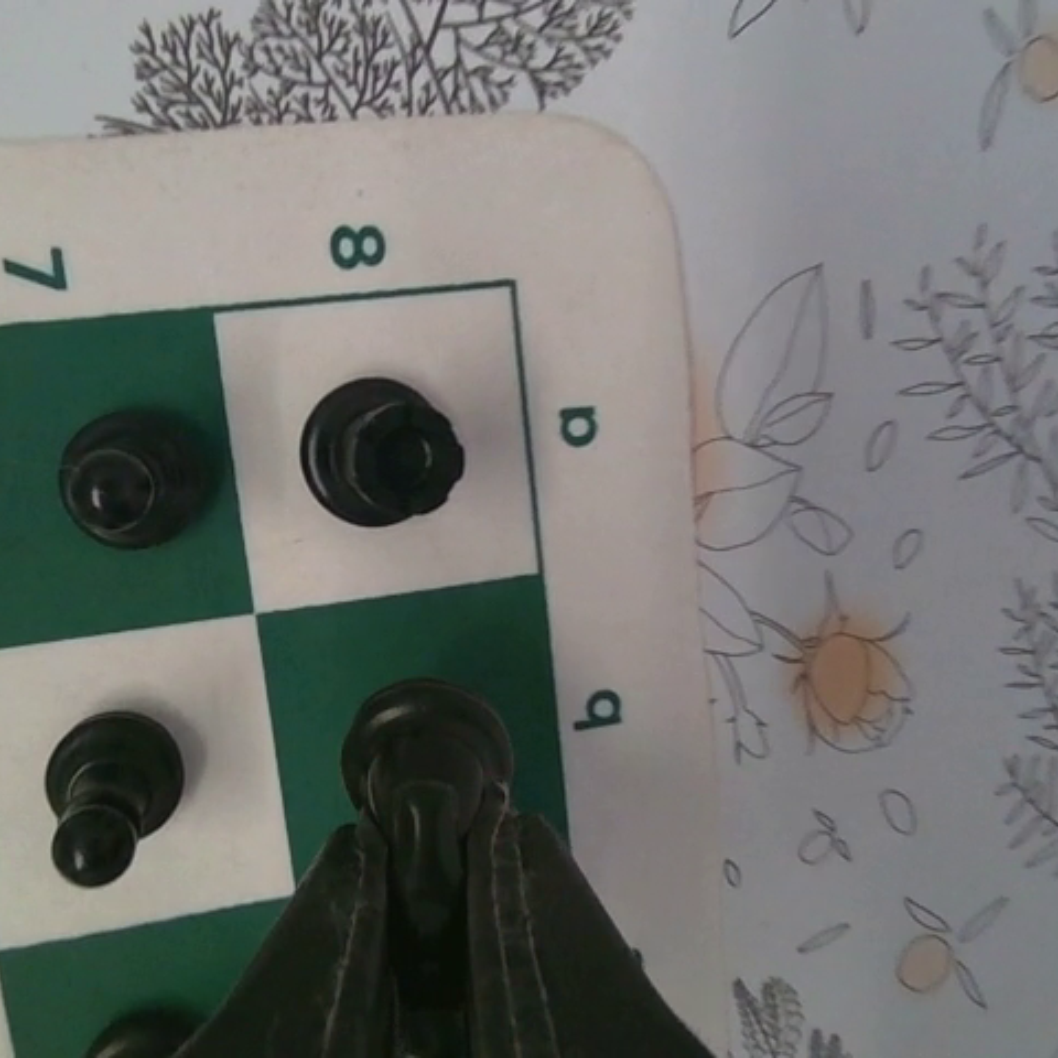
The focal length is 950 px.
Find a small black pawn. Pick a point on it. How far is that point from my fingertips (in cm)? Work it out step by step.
Where the fingertips would meet: at (444, 874), depth ~ 9.5 cm
Small black pawn: at (113, 770), depth ~ 10.6 cm
Forward = object depth - fingertip depth = 10.6 - 9.5 = 1.1 cm
Right of the fingertips ~ -3.7 cm
Down from the fingertips ~ -0.8 cm
Total distance = sqrt(forward**2 + right**2 + down**2) = sqrt(1.1**2 + (-3.7)**2 + (-0.8)**2) = 3.9 cm
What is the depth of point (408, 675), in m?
0.121
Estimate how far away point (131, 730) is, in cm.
11.1
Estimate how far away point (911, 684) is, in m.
0.137
